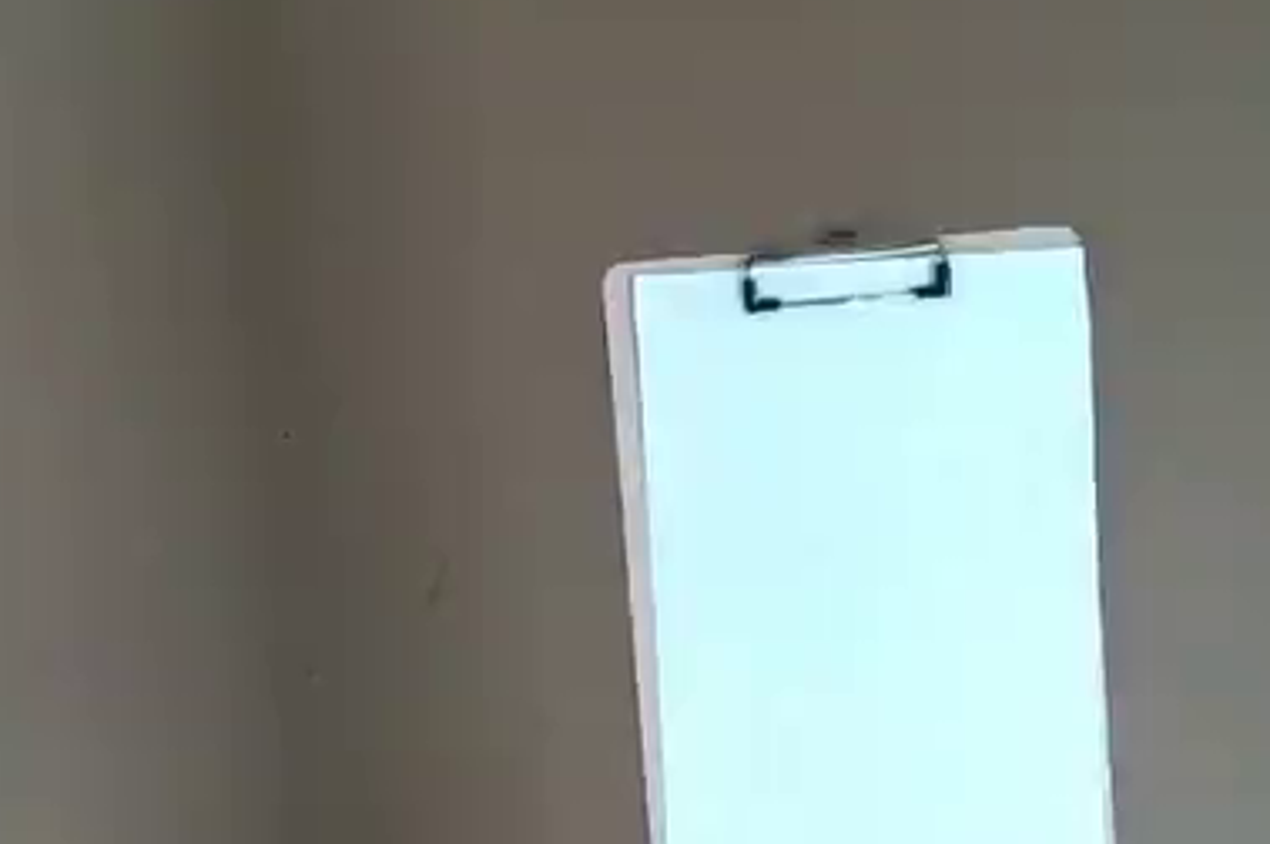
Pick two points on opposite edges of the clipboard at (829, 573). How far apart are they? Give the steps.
True size ≈ 22.5 cm
Endpoints: (631, 590), (1102, 552)
Size in pixels = √((1102 − 631)² + (590 − 552)²) = 473 px
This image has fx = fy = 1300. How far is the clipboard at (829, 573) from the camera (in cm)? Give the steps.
Distance from the camera = focal length × true size ÷ size in pixels = 1300 × 22.5 ÷ 473 = 61.8 cm
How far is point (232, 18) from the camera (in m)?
0.600
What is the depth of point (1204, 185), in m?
0.604
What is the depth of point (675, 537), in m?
0.614
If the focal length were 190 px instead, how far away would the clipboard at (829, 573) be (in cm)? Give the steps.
Distance from the camera = focal length × true size ÷ size in pixels = 190 × 22.5 ÷ 473 = 9.0 cm
